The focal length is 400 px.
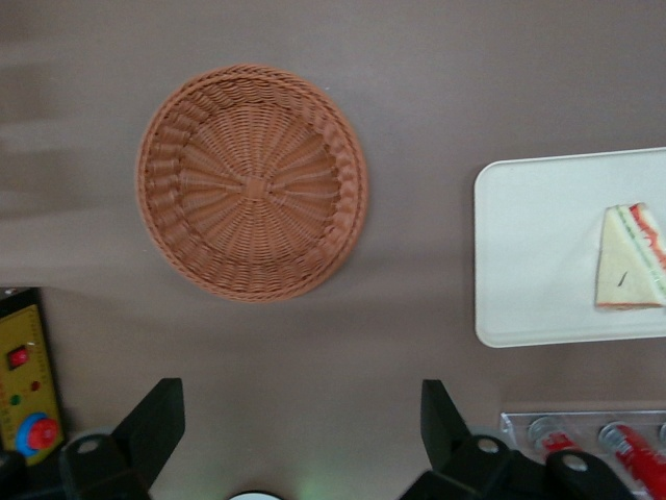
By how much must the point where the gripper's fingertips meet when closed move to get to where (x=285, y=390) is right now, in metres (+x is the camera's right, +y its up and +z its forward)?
(-0.066, -0.156, 0.460)

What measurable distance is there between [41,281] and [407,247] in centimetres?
54.3

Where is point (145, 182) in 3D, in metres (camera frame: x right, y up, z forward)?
(-0.239, 0.091, 0.505)

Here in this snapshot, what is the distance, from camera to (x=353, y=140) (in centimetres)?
47.7

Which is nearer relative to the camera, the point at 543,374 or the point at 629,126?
the point at 629,126

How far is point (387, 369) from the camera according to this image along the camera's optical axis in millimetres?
610

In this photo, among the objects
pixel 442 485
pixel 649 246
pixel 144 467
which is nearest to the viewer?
pixel 442 485

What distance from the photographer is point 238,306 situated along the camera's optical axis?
1.954 feet

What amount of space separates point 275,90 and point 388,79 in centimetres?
14.7

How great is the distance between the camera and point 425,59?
20.12 inches

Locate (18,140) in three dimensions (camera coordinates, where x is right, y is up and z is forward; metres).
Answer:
(-0.437, 0.159, 0.553)

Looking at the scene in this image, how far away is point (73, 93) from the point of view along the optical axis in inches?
21.10

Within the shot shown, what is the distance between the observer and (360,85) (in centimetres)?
52.1

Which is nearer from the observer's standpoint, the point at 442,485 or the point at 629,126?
the point at 442,485

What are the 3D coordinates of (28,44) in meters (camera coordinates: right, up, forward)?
(-0.400, 0.275, 0.525)

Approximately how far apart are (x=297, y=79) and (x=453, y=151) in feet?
0.729

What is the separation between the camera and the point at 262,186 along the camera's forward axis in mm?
537

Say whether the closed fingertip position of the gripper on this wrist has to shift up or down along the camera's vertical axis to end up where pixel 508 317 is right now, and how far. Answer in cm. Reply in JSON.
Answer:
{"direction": "down", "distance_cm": 3.7}

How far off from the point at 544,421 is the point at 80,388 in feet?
2.373

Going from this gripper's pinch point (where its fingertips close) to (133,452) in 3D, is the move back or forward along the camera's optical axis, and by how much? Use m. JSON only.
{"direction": "back", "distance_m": 0.051}

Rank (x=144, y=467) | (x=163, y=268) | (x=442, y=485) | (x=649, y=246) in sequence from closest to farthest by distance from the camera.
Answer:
(x=442, y=485) → (x=144, y=467) → (x=649, y=246) → (x=163, y=268)

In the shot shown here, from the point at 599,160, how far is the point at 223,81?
0.491 meters

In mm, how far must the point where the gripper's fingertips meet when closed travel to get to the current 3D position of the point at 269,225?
406

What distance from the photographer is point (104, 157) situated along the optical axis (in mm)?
554

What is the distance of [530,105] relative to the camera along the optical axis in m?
0.518

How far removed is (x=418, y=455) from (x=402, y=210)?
39.3 centimetres

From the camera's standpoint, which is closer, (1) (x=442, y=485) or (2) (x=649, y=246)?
(1) (x=442, y=485)
